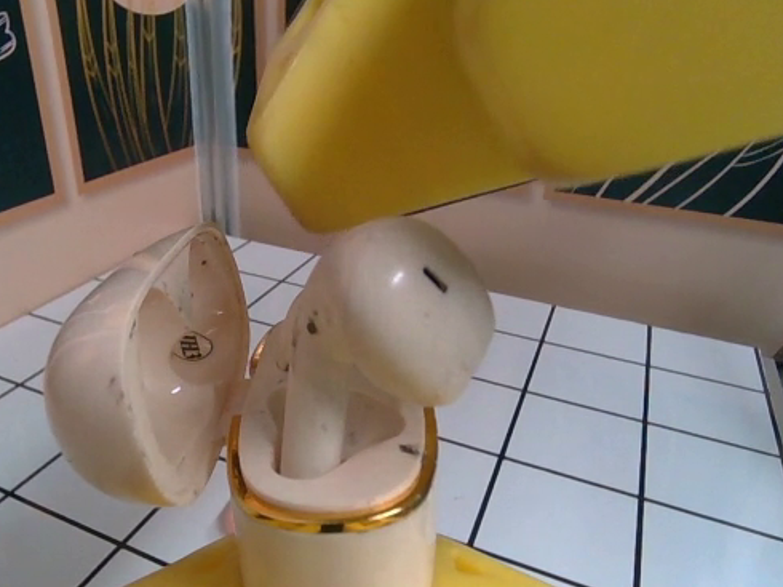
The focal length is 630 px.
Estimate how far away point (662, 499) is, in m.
0.449
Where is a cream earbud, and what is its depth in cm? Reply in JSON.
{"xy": [393, 304], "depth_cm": 6.1}
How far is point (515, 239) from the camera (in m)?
0.765
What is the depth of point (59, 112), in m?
0.648
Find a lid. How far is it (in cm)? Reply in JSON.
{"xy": [149, 355], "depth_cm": 8.7}
